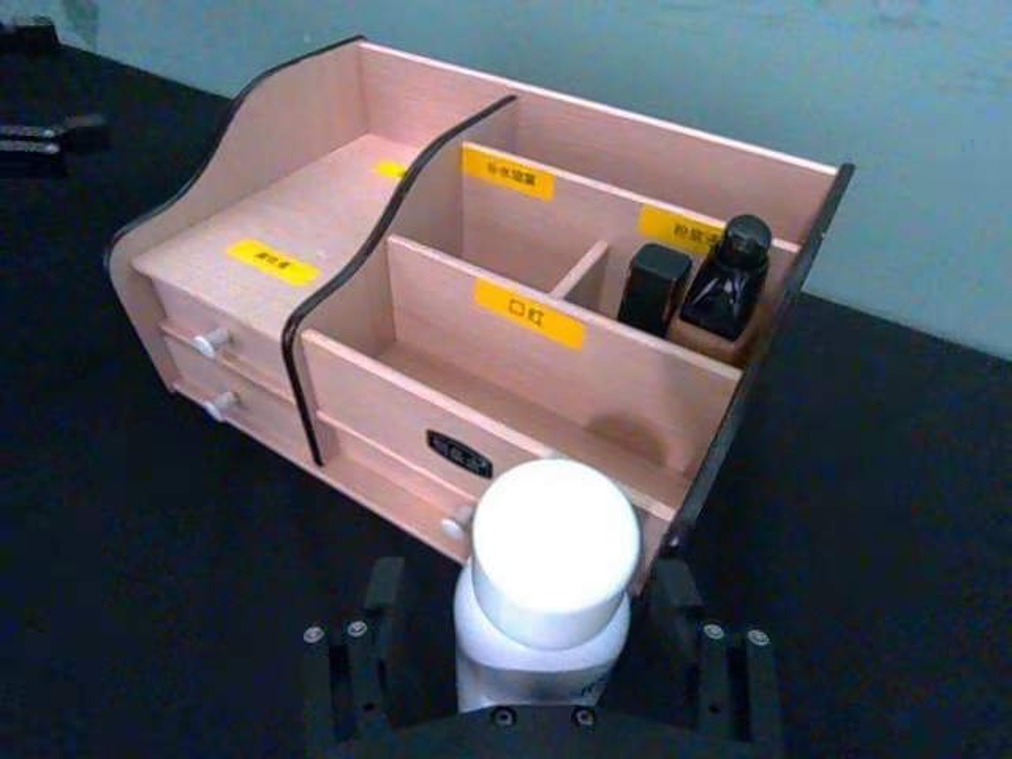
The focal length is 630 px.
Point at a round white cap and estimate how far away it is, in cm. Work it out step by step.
Position in the image: (557, 530)
Opposite edges: (556, 459), (556, 649)
Size in pixels = 649 - 459 = 190 px
Actual size ≈ 4.1 cm
Distance from the camera = focal length · actual size / size in pixels = 630 · 4.1 / 190 = 13.6 cm
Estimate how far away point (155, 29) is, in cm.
62.8
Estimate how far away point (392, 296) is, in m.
0.295
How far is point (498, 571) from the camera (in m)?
0.125
